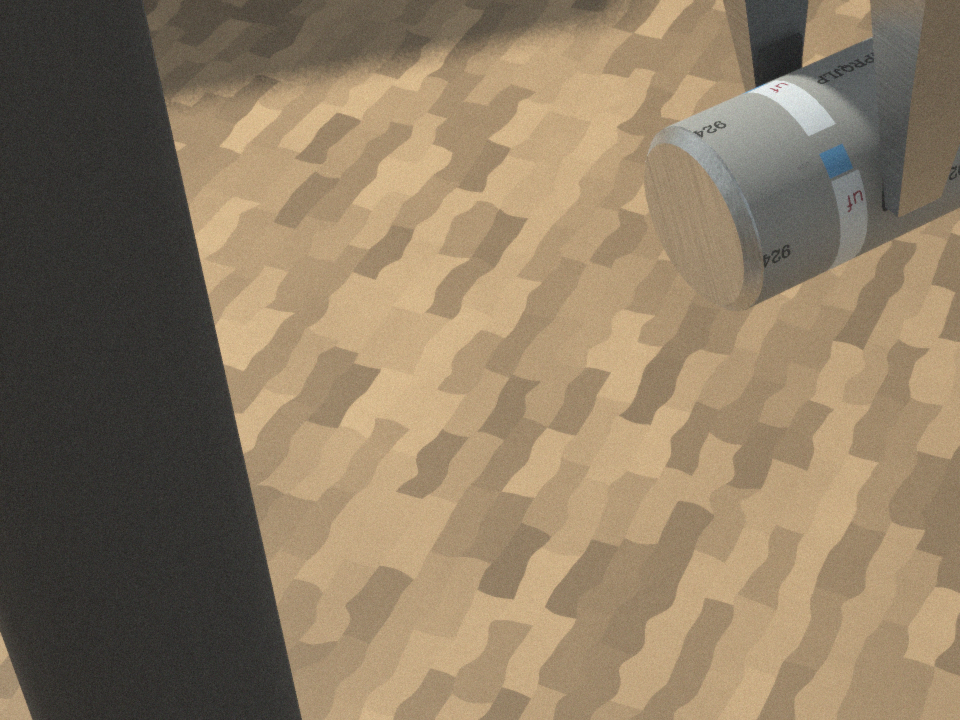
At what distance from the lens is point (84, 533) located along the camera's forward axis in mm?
466

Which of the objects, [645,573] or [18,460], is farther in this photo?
[645,573]

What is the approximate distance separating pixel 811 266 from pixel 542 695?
12.92 inches

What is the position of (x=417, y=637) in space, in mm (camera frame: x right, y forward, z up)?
(-28, 1066, -125)

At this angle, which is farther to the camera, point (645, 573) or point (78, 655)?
point (645, 573)

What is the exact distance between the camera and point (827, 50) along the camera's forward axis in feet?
4.84

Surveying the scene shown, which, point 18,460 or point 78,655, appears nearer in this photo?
point 18,460

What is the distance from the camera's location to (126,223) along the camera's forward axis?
0.42 meters

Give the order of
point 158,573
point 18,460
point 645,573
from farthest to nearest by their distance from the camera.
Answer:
1. point 645,573
2. point 158,573
3. point 18,460

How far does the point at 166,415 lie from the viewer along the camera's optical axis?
1.497ft

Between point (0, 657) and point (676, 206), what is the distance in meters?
0.42

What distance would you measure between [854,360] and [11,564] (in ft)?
2.65

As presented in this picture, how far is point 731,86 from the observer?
1439 millimetres

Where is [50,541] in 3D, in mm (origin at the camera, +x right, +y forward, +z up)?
(-85, 468, -36)

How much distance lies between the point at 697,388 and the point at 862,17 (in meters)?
0.40

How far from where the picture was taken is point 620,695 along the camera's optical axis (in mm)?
1041

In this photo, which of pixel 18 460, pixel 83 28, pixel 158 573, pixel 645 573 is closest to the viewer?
pixel 83 28

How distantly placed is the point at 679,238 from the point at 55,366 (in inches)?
15.54

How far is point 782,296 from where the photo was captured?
4.178 feet

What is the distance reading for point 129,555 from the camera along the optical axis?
0.47 m

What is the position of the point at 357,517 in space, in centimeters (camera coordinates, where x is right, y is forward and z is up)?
(-5.8, 112.7, -7.5)

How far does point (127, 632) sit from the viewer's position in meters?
0.49

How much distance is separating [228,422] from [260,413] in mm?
706
